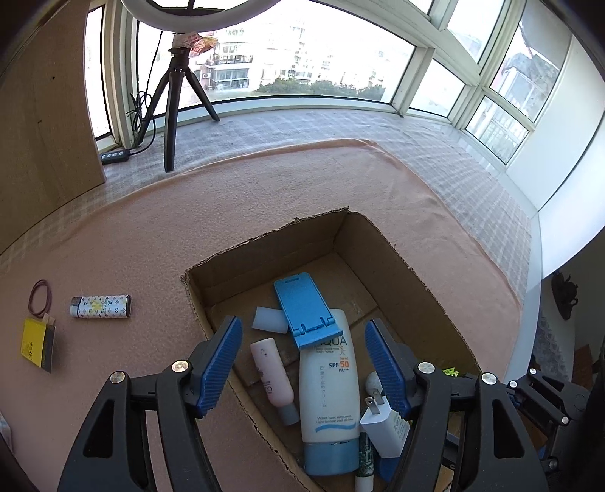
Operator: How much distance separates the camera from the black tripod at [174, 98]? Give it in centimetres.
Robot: About 23.9 centimetres
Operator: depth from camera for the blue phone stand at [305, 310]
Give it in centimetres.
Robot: About 19.0 centimetres
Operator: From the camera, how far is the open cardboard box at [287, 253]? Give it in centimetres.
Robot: About 21.5 centimetres
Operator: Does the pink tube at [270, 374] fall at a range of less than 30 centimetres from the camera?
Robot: Yes
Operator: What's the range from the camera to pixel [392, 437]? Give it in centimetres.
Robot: About 12.0 centimetres
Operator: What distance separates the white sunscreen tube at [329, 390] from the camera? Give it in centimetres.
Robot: About 15.1 centimetres
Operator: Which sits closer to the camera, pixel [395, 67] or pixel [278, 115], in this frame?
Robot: Pixel [278, 115]
